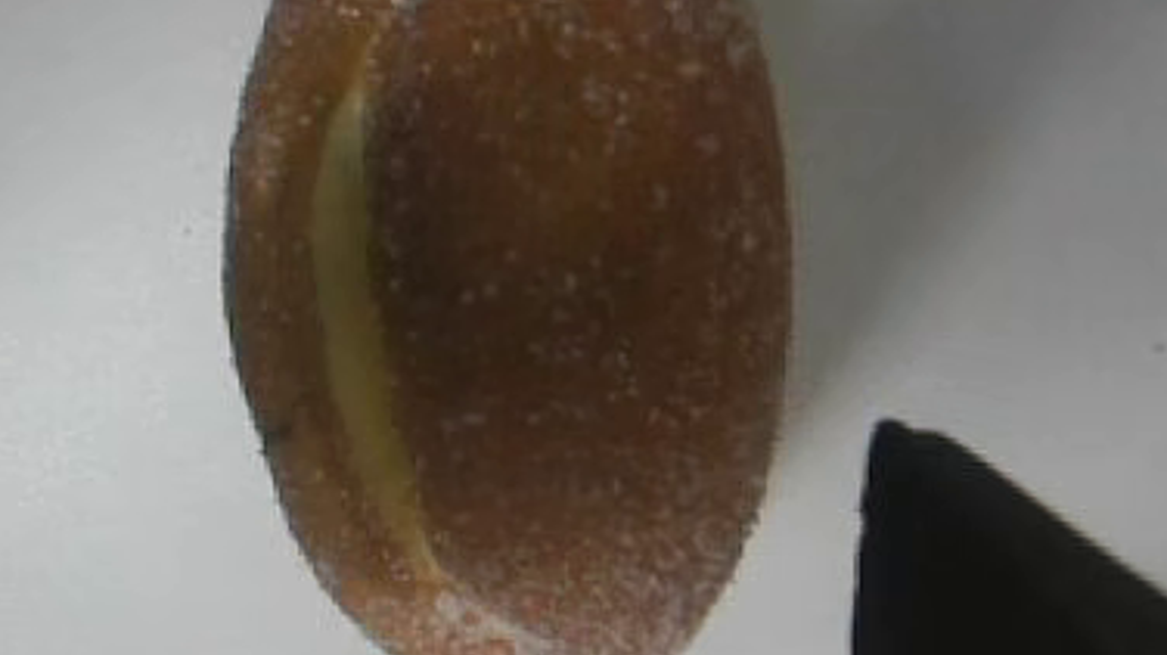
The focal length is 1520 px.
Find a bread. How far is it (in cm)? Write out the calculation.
Position in the image: (510, 243)
Edge pixels: (228, 239), (786, 239)
Apparent size = 786 - 228 = 558 px
Actual size ≈ 6.0 cm
Depth = focal length × actual size / apparent size = 1520 × 6.0 / 558 = 16.3 cm
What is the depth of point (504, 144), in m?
0.153
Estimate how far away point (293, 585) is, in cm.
22.9
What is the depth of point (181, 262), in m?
0.226
